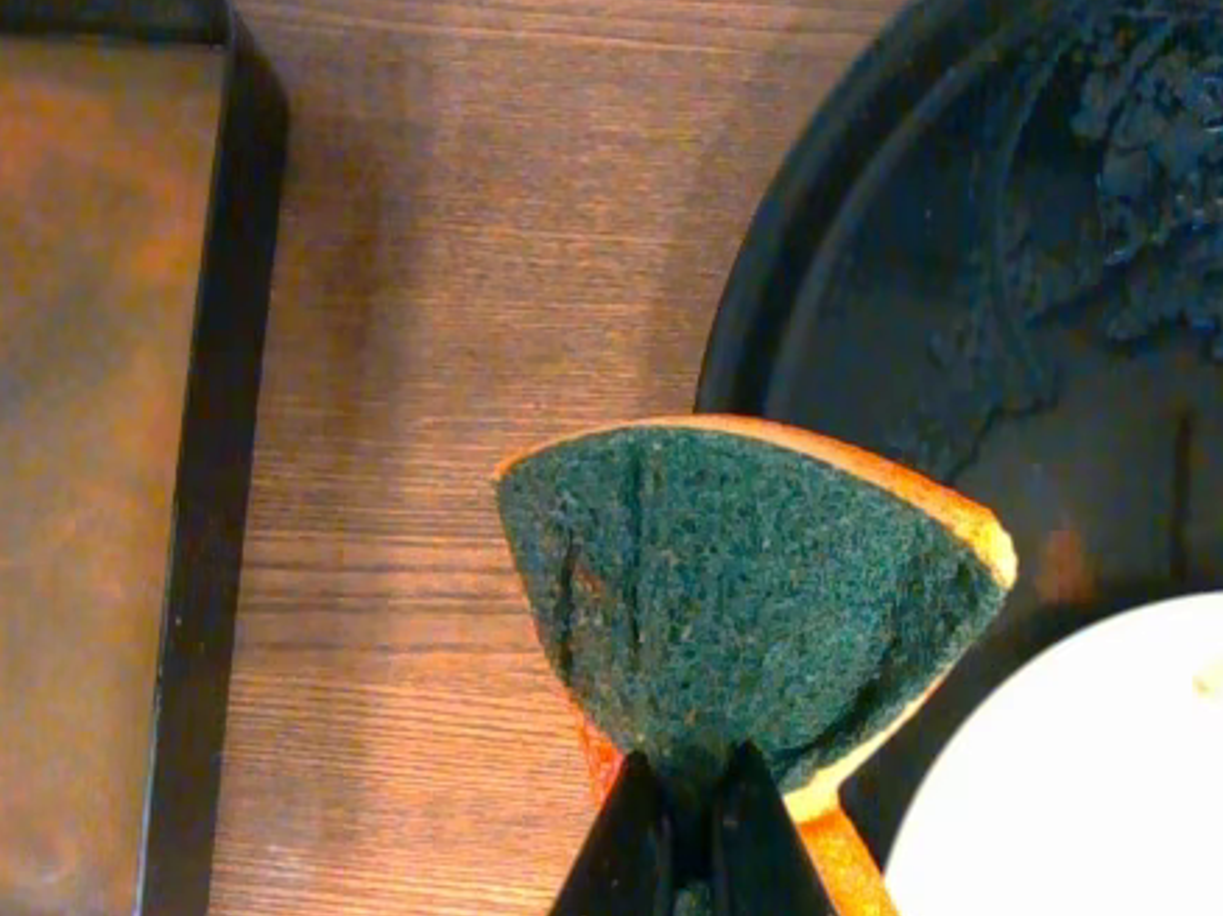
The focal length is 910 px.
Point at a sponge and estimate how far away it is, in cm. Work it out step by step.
Position in the image: (766, 582)
Edge pixels: (497, 488), (919, 699)
Apparent span = √((919 − 497)² + (699 − 488)²) = 472 px
Physical span ≈ 5.1 cm
Distance = focal length × physical span ÷ apparent span = 910 × 5.1 ÷ 472 = 9.8 cm
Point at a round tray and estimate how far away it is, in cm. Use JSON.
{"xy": [1162, 275], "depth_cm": 23.3}
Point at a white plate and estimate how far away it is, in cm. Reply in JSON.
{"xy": [1162, 828], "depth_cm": 22.2}
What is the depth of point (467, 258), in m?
0.24
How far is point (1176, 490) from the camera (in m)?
0.23
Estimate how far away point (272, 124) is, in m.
0.23
